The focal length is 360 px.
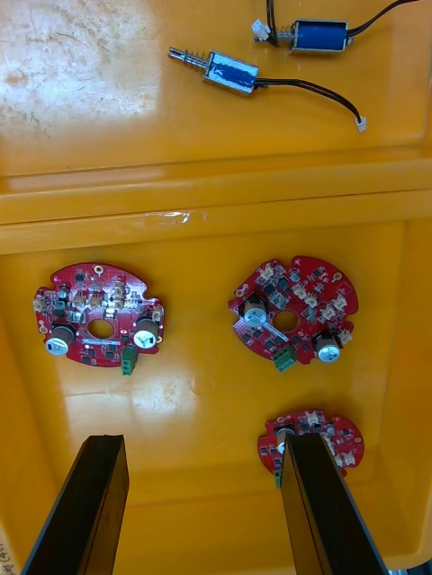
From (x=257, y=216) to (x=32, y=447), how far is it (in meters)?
0.265

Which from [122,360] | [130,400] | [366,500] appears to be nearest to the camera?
[122,360]

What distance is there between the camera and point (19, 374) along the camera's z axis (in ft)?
0.908

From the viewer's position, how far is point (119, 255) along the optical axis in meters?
0.248

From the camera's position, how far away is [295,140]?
228mm

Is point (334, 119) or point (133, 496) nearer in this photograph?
point (334, 119)

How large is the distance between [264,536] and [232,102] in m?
0.352

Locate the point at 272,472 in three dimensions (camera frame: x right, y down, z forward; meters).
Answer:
(0.060, 0.178, 0.324)

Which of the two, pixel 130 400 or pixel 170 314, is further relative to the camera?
pixel 130 400

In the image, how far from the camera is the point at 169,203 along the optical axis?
175mm

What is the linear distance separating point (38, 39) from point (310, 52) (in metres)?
0.161

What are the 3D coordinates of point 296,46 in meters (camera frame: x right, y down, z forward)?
(0.051, -0.133, 0.200)

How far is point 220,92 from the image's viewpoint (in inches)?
8.54

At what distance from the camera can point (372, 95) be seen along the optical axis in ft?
0.726

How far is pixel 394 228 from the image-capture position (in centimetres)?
25.1

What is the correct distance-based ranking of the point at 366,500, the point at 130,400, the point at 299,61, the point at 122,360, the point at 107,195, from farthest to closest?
1. the point at 366,500
2. the point at 130,400
3. the point at 122,360
4. the point at 299,61
5. the point at 107,195

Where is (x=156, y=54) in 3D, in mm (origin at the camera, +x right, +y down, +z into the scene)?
(-31, -134, 208)

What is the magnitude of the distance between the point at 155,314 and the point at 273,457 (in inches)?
7.07

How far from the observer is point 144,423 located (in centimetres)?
30.2

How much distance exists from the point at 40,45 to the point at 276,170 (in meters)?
0.158

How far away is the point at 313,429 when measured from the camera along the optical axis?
295 mm

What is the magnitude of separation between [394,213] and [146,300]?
6.42 inches

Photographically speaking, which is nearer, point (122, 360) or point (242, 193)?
point (242, 193)
